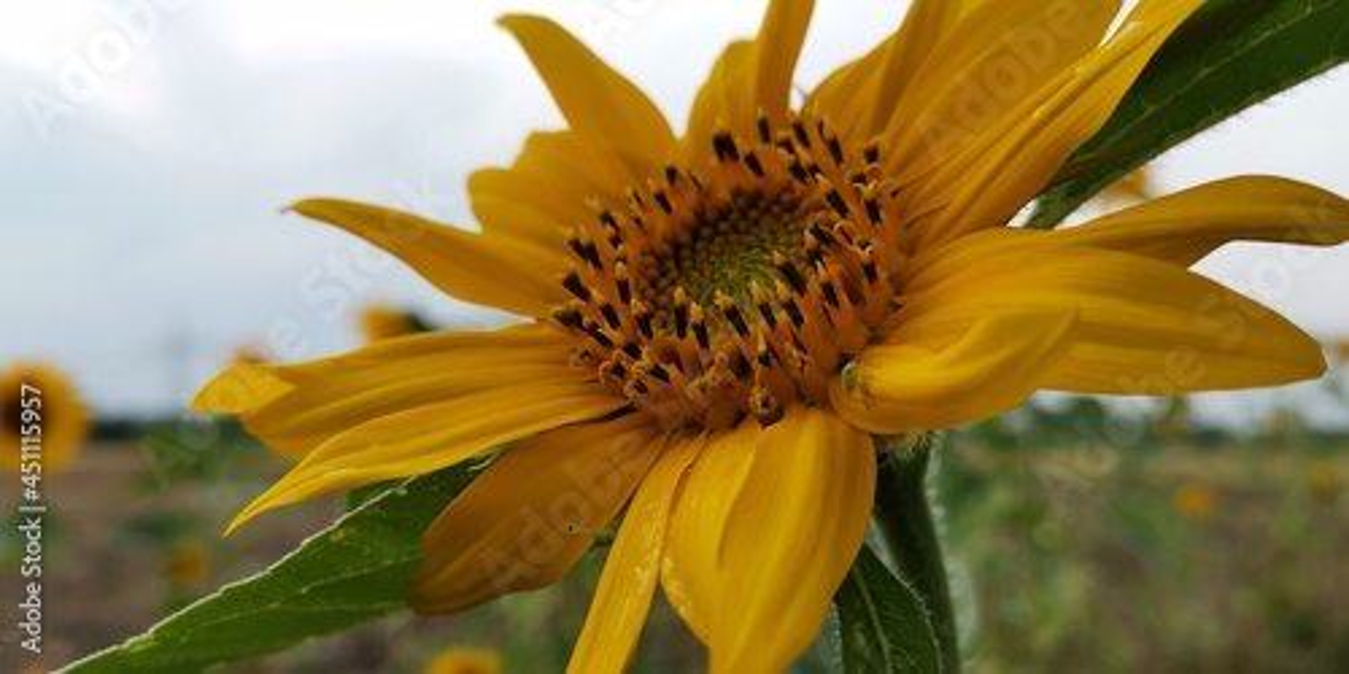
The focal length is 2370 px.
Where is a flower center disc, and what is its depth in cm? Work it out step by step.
Pixel: (737, 279)
Opposite edges: (578, 365), (888, 190)
Apparent span = sqrt((888 - 578)**2 + (365 - 190)**2) = 356 px
Real span ~ 4.3 cm
Depth = focal length * real span / apparent span = 2370 * 4.3 / 356 = 28.6 cm
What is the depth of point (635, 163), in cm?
30.2
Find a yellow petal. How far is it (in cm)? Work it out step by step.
Pixel: (1112, 319)
Opposite edges: (918, 287), (1323, 362)
Apparent span = sqrt((1323 - 918)**2 + (362 - 287)**2) = 412 px
Real span ~ 4.0 cm
Depth = focal length * real span / apparent span = 2370 * 4.0 / 412 = 23.0 cm
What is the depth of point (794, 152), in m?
0.29
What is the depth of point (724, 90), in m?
0.30
